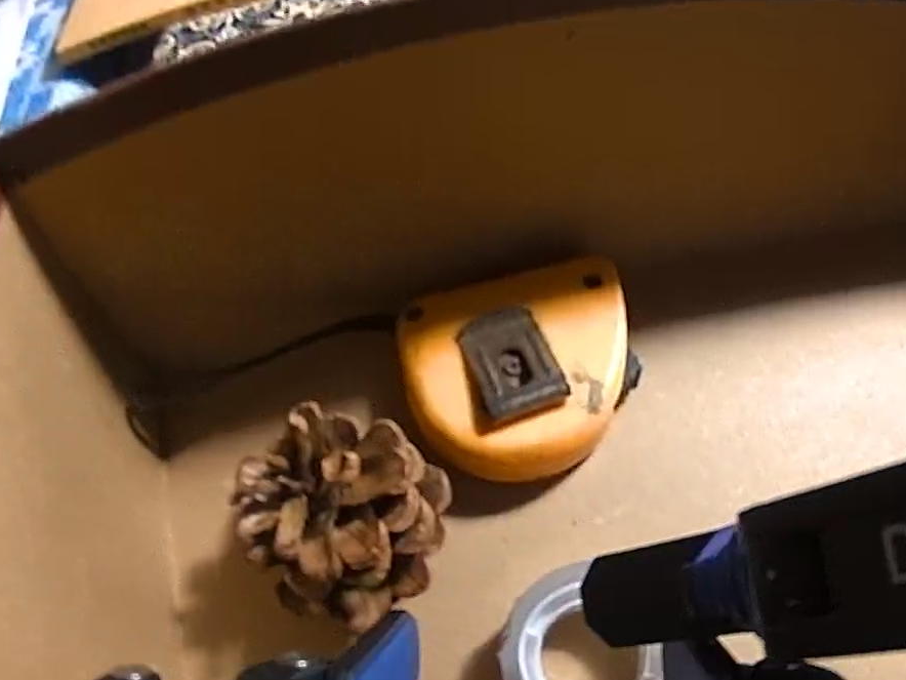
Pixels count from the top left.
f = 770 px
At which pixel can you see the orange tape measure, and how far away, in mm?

(517, 386), 188 mm

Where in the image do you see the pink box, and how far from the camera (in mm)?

Not found.

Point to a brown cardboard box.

(536, 150)

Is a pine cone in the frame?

Yes.

